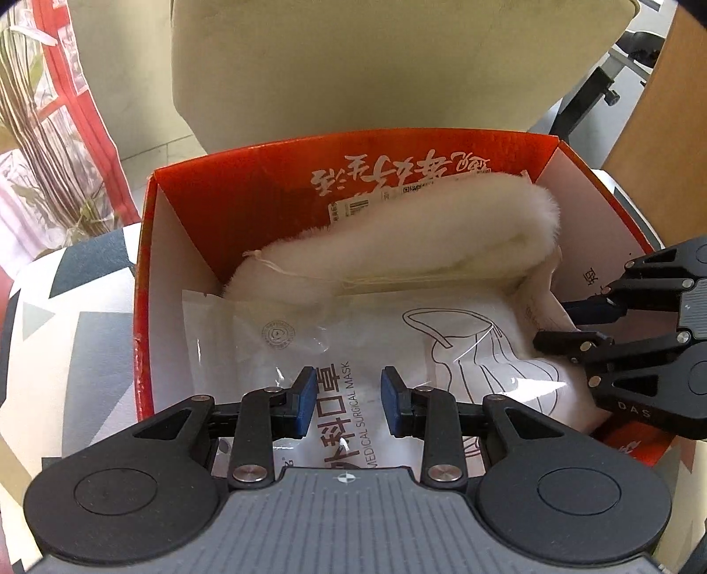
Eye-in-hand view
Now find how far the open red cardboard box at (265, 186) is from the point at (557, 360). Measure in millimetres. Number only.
209
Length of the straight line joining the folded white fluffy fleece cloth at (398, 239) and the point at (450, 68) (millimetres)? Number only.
163
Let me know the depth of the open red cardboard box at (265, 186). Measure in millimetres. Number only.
184
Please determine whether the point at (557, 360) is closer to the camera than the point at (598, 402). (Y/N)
N
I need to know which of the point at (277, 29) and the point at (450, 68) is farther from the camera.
point at (450, 68)
